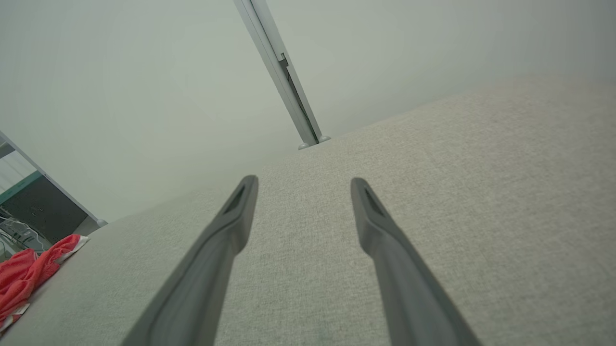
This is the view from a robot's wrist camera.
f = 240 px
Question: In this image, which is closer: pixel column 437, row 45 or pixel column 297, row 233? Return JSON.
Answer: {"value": "pixel column 297, row 233"}

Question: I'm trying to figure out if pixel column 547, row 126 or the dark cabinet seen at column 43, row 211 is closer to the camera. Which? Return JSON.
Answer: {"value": "pixel column 547, row 126"}

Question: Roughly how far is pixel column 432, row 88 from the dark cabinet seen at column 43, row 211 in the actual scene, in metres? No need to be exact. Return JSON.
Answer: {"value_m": 2.23}

